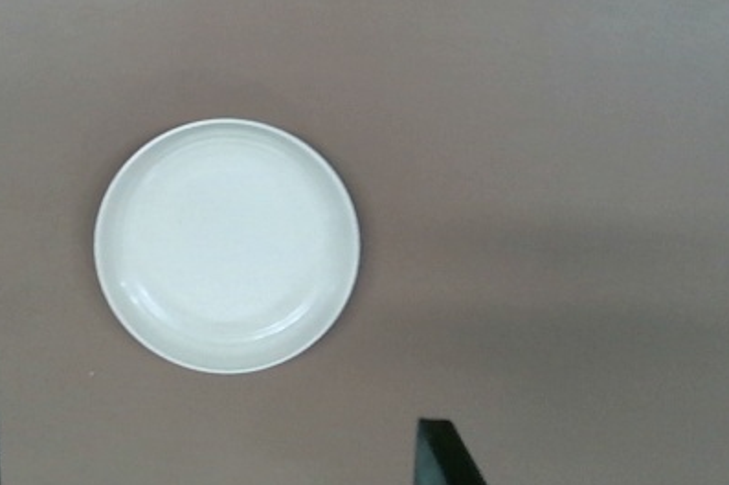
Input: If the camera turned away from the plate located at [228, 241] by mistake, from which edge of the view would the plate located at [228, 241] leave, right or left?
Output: left
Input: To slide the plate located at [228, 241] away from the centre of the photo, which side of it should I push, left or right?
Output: right
